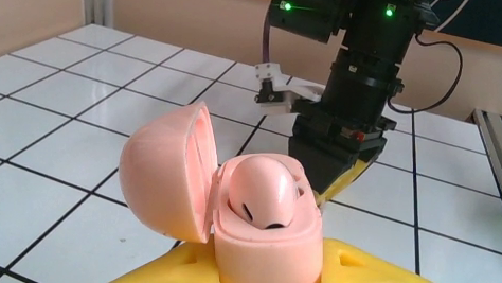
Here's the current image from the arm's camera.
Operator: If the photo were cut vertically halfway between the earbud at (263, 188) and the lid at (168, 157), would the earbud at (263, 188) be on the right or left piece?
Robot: right
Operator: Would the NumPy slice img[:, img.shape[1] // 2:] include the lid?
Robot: no
